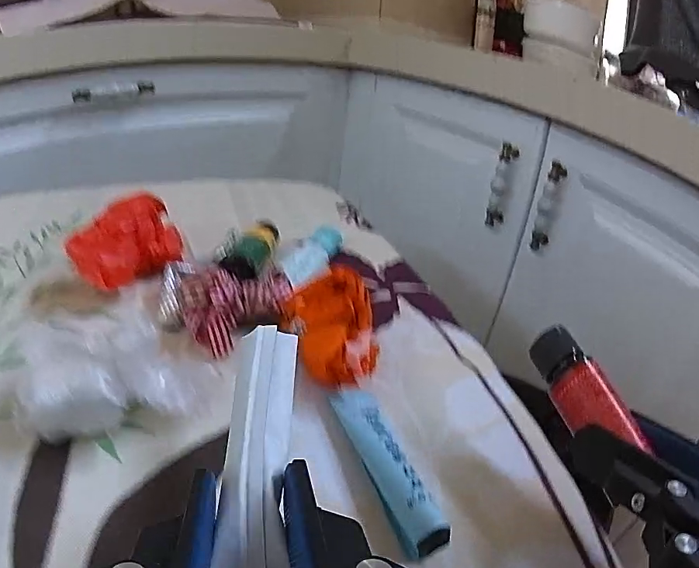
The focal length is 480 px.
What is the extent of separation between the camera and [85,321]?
22.1cm

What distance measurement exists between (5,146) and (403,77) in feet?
1.97

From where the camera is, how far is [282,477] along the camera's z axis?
0.12 metres

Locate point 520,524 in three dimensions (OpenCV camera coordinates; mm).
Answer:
(70, 87, 157)

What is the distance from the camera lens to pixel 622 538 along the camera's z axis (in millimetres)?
503

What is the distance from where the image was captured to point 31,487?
0.13 metres

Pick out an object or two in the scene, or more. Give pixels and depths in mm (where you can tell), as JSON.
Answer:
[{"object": "checked ribbon", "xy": [222, 300], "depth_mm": 214}, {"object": "red bag", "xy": [121, 238], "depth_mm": 242}, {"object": "long white box", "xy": [257, 417], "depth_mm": 133}, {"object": "light blue tube", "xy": [385, 456], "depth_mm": 163}, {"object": "clear plastic wad", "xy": [86, 378]}, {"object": "orange bag", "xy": [335, 323], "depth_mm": 208}]

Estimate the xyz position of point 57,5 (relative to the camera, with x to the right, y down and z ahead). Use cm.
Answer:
(-40.5, -45.7, 53.9)

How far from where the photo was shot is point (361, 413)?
0.620ft

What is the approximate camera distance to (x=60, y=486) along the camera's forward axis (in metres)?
0.13

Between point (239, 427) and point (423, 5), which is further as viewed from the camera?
point (423, 5)

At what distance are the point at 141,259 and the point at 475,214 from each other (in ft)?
1.71

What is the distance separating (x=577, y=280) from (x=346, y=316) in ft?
1.49

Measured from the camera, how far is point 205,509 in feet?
0.29

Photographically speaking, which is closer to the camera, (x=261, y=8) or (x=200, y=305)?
(x=200, y=305)

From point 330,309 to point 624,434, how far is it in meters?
0.13

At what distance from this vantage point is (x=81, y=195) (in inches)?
15.54

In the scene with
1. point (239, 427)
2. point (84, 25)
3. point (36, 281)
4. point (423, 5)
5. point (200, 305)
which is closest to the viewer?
point (239, 427)
